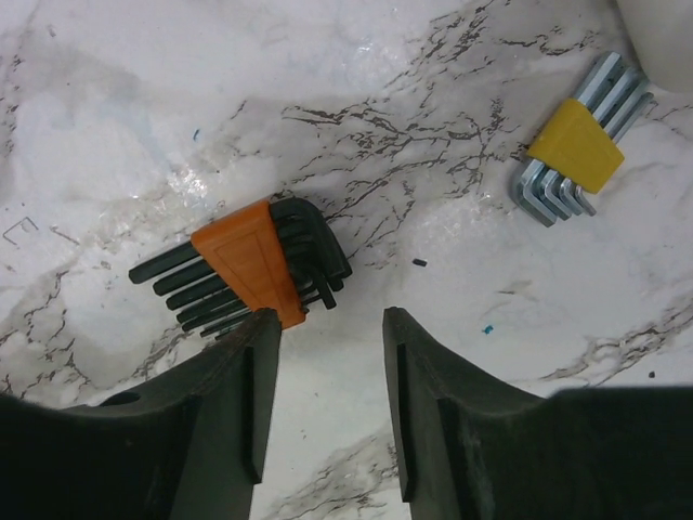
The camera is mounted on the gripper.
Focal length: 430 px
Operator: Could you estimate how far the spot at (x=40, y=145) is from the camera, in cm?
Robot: 14.9 centimetres.
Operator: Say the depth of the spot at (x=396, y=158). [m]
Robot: 0.158 metres.
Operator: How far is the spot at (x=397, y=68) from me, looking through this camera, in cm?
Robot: 14.8 centimetres.
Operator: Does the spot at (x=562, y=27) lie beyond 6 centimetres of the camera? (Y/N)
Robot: Y.
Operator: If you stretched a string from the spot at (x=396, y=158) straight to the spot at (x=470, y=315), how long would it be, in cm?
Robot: 7.4 centimetres.
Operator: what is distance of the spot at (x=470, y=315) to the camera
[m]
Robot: 0.181 metres.
